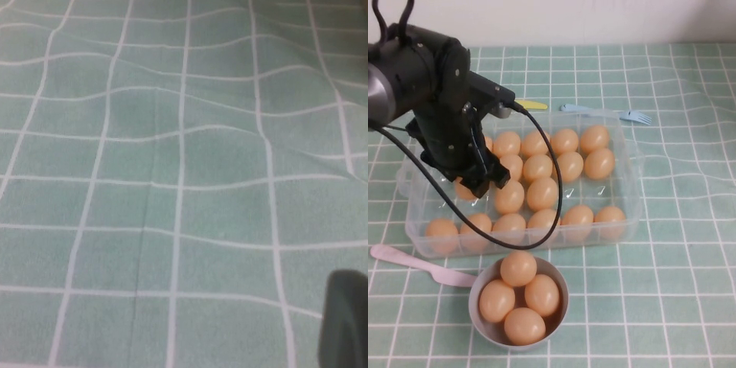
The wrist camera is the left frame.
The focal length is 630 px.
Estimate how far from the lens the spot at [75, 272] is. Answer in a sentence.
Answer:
The spot at [75, 272] appears at a camera distance of 280 mm.
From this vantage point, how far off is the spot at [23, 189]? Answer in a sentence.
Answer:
Relative to the camera, the spot at [23, 189] sits at a depth of 322 mm.
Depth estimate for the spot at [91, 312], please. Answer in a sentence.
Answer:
Looking through the camera, the spot at [91, 312] is about 261 mm away.
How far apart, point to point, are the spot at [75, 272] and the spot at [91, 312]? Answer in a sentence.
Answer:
The spot at [91, 312] lies at a distance from the spot at [75, 272] of about 26 mm.
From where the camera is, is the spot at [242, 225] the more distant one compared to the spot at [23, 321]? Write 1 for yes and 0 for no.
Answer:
1
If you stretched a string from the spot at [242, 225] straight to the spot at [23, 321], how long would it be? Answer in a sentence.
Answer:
From the spot at [242, 225] to the spot at [23, 321] it is 111 mm.
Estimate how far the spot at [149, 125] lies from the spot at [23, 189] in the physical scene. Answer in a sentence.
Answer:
The spot at [149, 125] lies at a distance from the spot at [23, 189] of about 84 mm.
